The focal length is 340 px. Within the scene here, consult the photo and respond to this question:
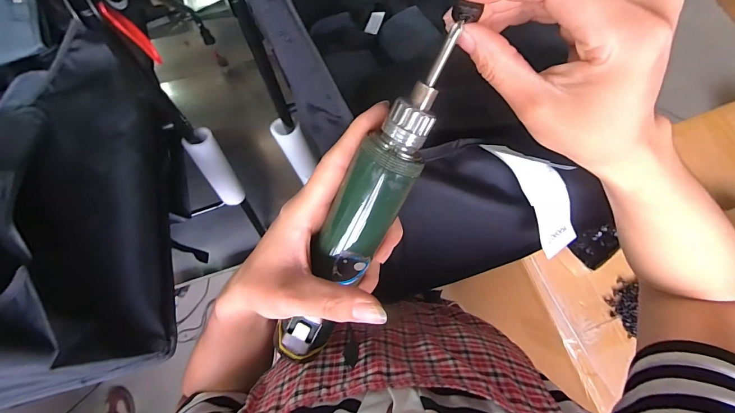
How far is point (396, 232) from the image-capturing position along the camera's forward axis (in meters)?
0.237

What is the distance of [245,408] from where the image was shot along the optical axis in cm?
26.1

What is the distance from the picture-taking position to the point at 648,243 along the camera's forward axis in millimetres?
276

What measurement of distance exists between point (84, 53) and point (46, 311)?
36.3cm

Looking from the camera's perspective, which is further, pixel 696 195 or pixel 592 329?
pixel 592 329

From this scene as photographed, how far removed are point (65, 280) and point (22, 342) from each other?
57 millimetres

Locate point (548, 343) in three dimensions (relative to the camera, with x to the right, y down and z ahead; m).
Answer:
(0.343, 0.260, 0.653)

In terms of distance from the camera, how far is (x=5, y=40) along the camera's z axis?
17.92 inches

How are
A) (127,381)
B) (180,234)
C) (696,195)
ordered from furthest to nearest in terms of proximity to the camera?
(127,381)
(180,234)
(696,195)

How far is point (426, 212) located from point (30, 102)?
528 millimetres

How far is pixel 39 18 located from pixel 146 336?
0.466m

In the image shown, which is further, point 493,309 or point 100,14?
point 493,309

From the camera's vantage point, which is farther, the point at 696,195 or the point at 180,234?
the point at 180,234

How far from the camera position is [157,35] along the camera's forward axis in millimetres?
895

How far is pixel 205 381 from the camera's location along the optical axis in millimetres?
329

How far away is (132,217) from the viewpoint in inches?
15.85

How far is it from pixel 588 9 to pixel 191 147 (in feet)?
1.651

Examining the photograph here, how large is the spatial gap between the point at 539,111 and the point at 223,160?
19.69 inches

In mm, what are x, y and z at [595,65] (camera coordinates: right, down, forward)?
(97, -60, 146)

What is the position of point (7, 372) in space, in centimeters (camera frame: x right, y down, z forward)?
(-30.5, 14.0, 29.2)

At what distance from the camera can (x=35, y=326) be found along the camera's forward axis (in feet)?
1.007

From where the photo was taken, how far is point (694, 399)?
0.232m

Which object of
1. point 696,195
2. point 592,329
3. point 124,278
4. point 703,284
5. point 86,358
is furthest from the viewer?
point 592,329
